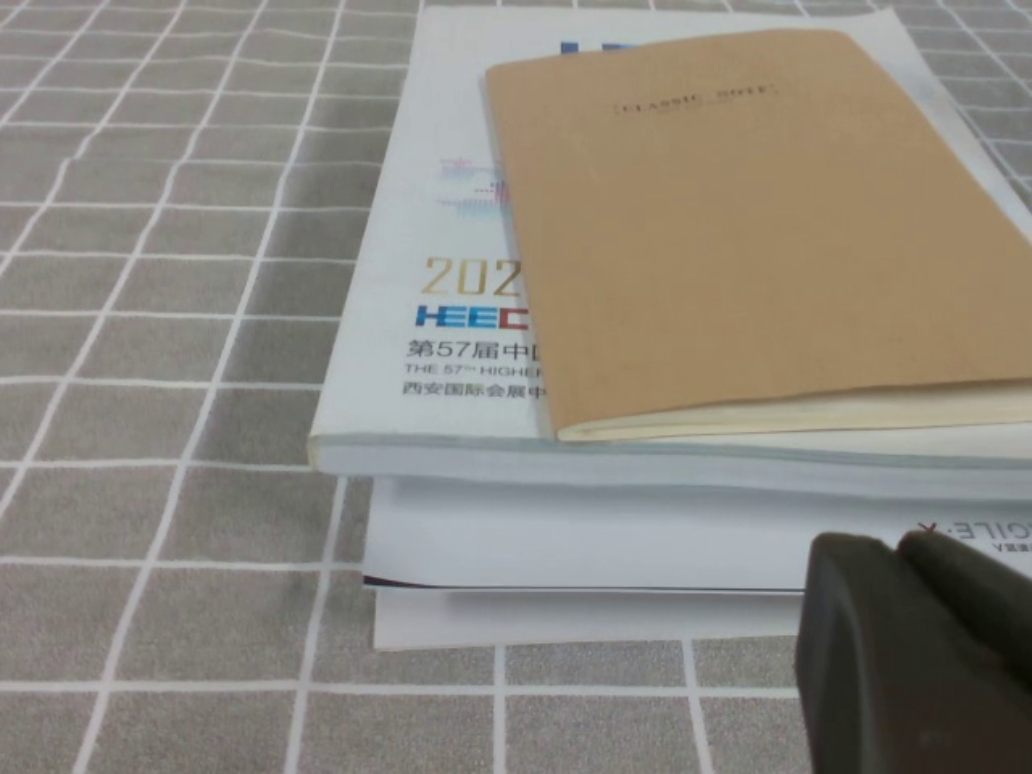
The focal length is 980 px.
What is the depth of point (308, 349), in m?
0.343
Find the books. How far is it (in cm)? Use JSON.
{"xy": [647, 307], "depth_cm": 27.5}
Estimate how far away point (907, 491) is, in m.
0.244
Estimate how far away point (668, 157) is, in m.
0.344
